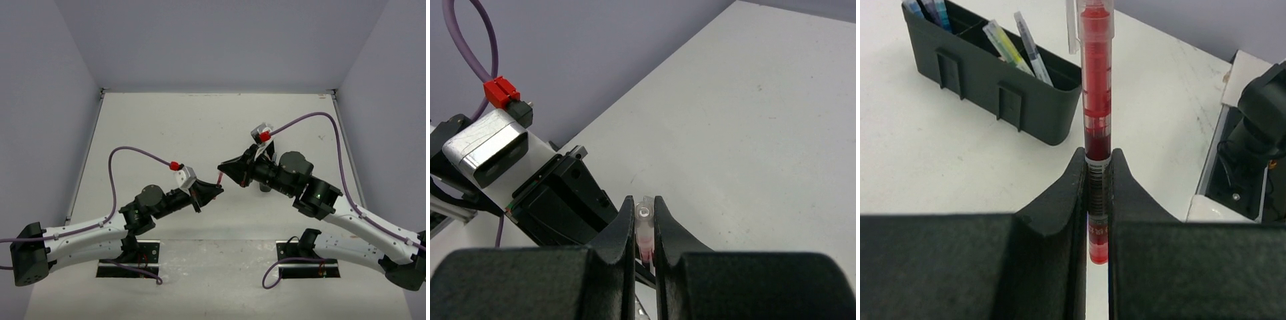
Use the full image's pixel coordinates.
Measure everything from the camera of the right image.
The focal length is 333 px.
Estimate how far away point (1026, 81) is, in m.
0.37
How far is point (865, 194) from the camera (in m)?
0.33
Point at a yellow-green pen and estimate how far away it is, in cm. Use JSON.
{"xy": [1005, 43], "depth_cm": 35.9}
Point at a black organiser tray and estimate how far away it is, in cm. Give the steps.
Position in the image: (1044, 111)
Edges: (907, 25), (1074, 112)
Span in pixels = √((1074 - 907)² + (112 - 25)²) = 188 px
Actual span ≈ 23.1 cm
Distance = focal length × actual span / span in pixels = 333 × 23.1 / 188 = 40.9 cm
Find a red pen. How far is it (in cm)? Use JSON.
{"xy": [1097, 106], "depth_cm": 10.9}
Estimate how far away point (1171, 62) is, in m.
0.62
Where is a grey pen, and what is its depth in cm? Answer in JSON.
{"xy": [1032, 47], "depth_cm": 38.8}
